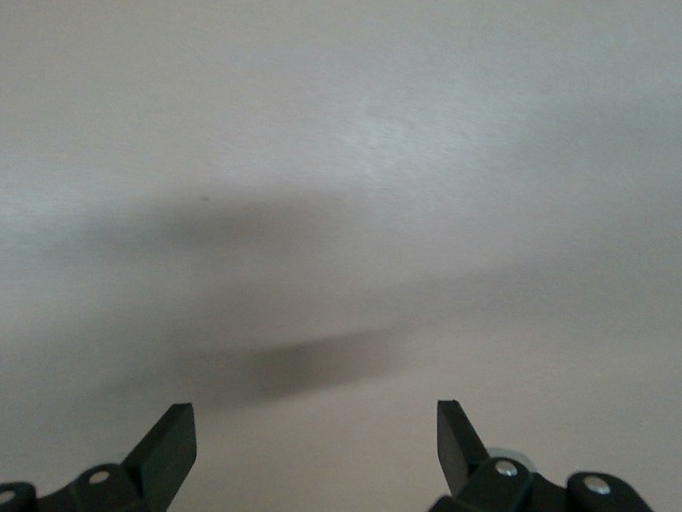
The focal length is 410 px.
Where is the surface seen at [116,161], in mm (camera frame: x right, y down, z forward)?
(-121, -51, 219)

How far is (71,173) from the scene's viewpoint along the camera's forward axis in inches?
8.58

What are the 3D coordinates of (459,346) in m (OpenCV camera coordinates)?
(0.072, 0.055, 0.256)

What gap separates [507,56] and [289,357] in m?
0.212

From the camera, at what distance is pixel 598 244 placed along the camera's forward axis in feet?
0.820

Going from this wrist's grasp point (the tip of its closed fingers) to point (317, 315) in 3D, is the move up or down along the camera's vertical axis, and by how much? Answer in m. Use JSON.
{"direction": "up", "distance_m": 0.026}

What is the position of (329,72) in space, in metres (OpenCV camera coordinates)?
(-0.007, -0.099, 0.220)

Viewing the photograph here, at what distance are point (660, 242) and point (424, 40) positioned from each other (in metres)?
0.189

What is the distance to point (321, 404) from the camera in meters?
0.257

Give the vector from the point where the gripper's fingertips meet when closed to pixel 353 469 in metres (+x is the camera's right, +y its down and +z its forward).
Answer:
(0.017, 0.079, 0.104)

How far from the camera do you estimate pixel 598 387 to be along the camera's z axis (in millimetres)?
269

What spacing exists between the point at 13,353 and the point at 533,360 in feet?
1.020

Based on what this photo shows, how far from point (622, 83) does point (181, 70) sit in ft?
0.802

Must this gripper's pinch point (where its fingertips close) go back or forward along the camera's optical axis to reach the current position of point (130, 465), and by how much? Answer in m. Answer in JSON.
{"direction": "back", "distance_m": 0.051}

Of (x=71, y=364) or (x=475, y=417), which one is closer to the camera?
(x=71, y=364)

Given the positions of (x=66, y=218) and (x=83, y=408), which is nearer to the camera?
(x=66, y=218)

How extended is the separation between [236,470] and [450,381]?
148mm

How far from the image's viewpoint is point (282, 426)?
0.845ft

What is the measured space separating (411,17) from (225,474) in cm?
29.1

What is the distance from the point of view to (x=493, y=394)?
264 mm

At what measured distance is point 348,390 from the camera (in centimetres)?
25.7

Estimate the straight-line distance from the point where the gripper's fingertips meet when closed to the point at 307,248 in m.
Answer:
0.099

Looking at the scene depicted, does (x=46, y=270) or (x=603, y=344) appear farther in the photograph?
(x=603, y=344)

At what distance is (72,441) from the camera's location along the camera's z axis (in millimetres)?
246

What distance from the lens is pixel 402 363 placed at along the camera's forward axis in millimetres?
256
